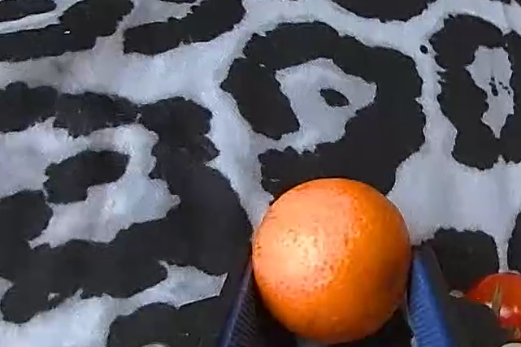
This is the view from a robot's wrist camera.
Does the small orange at x=332, y=244 stretch wider than 2 cm?
Options: No | Yes
Yes
Where along the depth axis is the small orange at x=332, y=244, counting from the camera?
Options: 1.7 cm | 5.6 cm | 10.2 cm | 3.0 cm
10.2 cm
